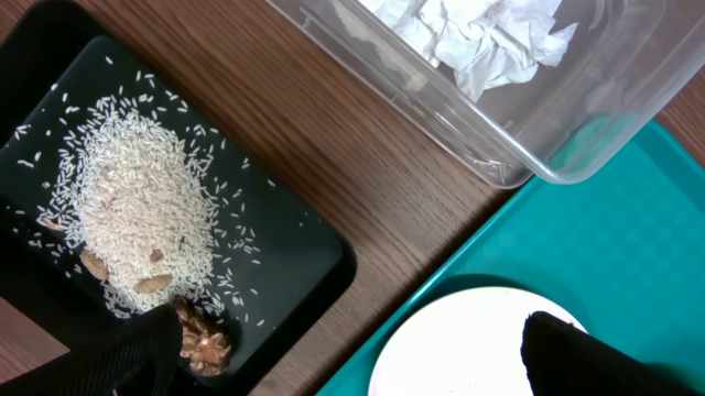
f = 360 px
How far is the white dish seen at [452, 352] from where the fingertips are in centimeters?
23.2 cm
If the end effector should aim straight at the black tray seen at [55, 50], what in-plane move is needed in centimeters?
Left 21.1 cm; up 5.7 cm
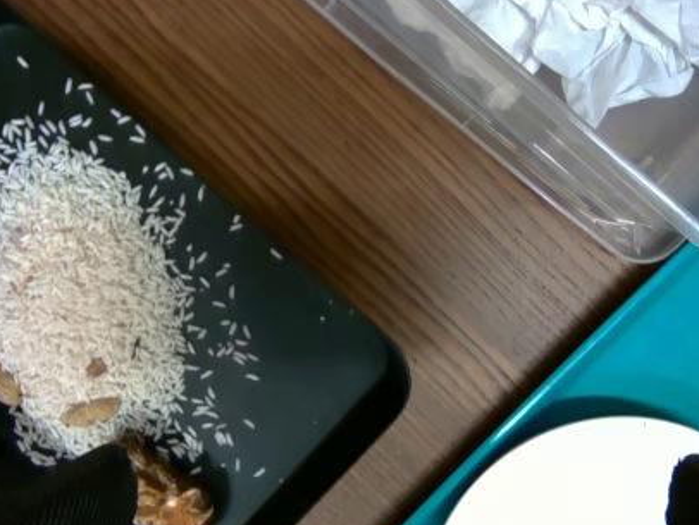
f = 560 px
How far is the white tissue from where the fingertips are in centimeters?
21.2 cm
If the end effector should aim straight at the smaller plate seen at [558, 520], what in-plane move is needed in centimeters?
Right 8.0 cm; down 16.7 cm
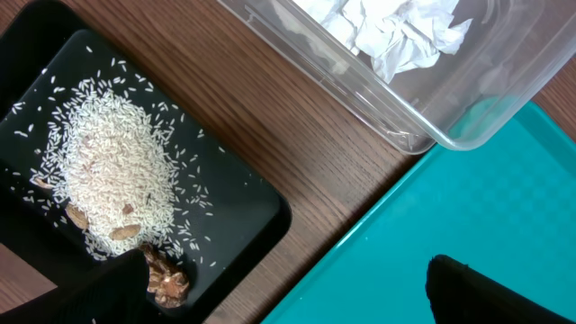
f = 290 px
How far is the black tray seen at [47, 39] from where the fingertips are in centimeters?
29.6 cm
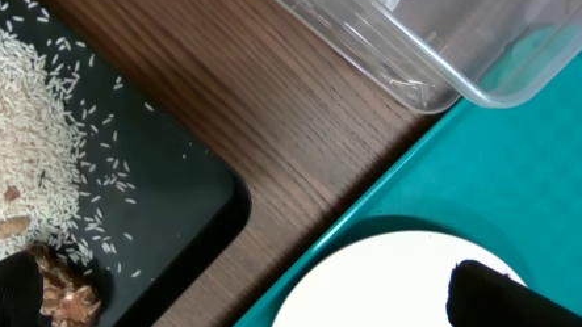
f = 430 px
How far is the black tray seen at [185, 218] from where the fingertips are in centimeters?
19.8 cm
